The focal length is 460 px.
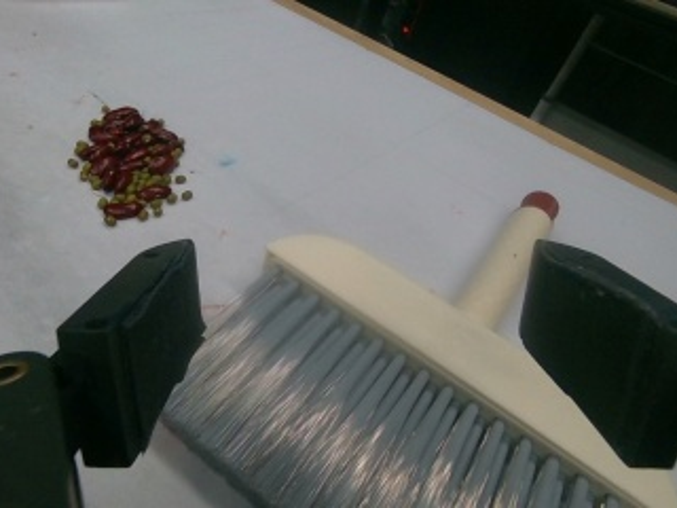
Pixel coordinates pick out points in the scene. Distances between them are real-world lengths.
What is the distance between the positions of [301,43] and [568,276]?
1.330 feet

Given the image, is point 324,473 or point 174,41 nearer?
point 324,473

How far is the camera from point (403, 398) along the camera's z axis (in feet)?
0.510

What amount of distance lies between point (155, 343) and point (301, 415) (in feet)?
0.258

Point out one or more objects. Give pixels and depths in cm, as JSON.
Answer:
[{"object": "bristles", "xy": [343, 403], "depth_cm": 14.8}]

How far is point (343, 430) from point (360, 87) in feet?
1.036

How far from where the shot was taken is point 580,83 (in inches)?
59.04

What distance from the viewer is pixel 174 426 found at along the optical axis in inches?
5.26

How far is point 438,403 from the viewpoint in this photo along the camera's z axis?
15.7 centimetres

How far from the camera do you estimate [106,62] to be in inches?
11.85

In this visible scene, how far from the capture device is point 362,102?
0.366 meters

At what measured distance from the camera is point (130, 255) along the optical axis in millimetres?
187

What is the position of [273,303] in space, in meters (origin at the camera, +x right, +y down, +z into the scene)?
(-0.024, 0.018, 0.169)

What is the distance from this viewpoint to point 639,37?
4.420 feet

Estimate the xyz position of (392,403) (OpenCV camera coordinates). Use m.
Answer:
(0.018, 0.050, 0.154)

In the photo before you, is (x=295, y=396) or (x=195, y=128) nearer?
(x=295, y=396)

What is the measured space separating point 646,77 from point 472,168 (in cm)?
140.3

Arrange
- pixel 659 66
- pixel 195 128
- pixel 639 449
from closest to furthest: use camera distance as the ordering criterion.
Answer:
pixel 639 449 → pixel 195 128 → pixel 659 66
